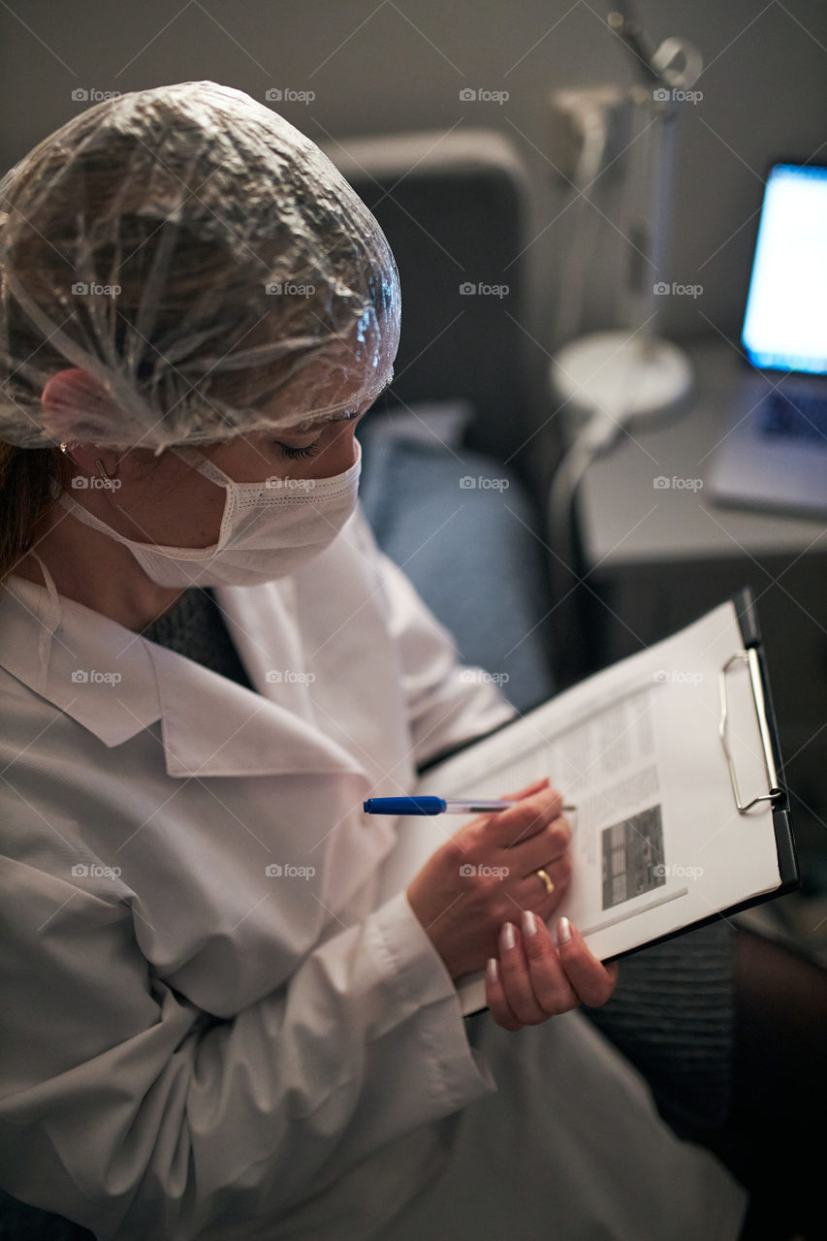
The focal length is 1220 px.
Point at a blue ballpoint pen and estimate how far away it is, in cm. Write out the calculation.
Position in the image: (436, 805)
Edge pixels: (362, 805), (575, 807)
Span in the image = sqrt((575 - 362)^2 + (807 - 805)^2) = 213 px
Real span: about 13.5 cm
Depth = focal length * real span / span in the image = 1220 * 13.5 / 213 = 77.3 cm
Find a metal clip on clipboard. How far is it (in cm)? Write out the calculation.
Position in the image: (763, 730)
Edge pixels: (740, 651), (755, 805)
Span in the image = sqrt((755 - 740)^2 + (805 - 651)^2) = 155 px
Real span: about 9.8 cm
Depth = focal length * real span / span in the image = 1220 * 9.8 / 155 = 77.1 cm
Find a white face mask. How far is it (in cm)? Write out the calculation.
Position in the image: (247, 528)
Edge pixels: (79, 519), (354, 506)
Span in the image = sqrt((354 - 79)^2 + (519 - 506)^2) = 275 px
Real span: about 16.6 cm
Depth = focal length * real span / span in the image = 1220 * 16.6 / 275 = 73.6 cm
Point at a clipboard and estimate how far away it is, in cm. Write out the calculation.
Position in the image: (737, 777)
Edge pixels: (699, 926), (751, 590)
Span in the image = sqrt((751 - 699)^2 + (926 - 590)^2) = 340 px
Real span: about 19.9 cm
Depth = focal length * real span / span in the image = 1220 * 19.9 / 340 = 71.4 cm
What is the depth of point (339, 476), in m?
0.726
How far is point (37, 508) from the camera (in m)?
0.730
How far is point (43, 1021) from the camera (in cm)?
69.2
